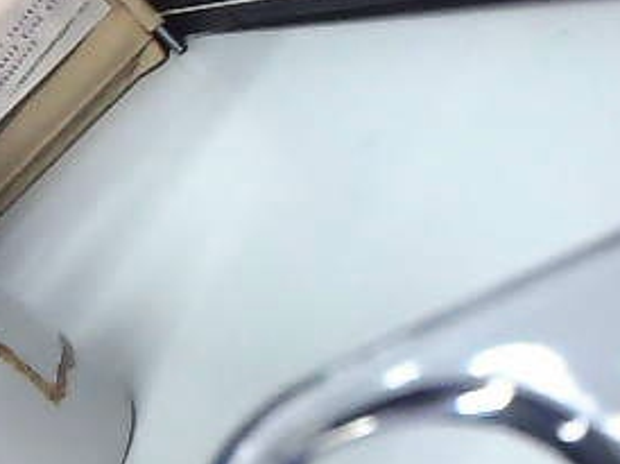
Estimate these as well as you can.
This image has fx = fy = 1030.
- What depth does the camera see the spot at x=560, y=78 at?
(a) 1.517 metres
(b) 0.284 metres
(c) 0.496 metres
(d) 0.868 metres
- b
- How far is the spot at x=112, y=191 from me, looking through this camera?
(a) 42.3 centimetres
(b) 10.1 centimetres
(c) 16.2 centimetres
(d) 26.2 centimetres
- a
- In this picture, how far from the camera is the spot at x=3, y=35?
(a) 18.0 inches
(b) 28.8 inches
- a
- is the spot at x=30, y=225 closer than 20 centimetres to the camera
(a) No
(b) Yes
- a
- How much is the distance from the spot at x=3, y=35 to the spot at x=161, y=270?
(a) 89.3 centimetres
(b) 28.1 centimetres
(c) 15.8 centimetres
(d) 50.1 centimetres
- c
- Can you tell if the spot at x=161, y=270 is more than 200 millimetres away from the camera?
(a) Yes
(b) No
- a
